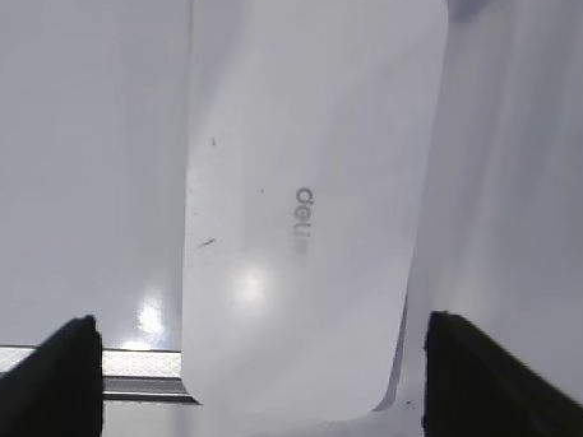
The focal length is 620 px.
Q1. Please report the distance between the lens and the surface at (468, 236). (Unit: inches) Use a full sentence.
A1. By my estimate, the surface at (468, 236) is 8.5 inches from the camera.

Q2. Please report the distance between the lens and the surface at (368, 292). (Unit: inches) Use a full sentence.
A2. By my estimate, the surface at (368, 292) is 6.8 inches from the camera.

Q3. Please report the distance between the lens and the surface at (420, 116). (Unit: inches) Use a full sentence.
A3. By my estimate, the surface at (420, 116) is 6.2 inches from the camera.

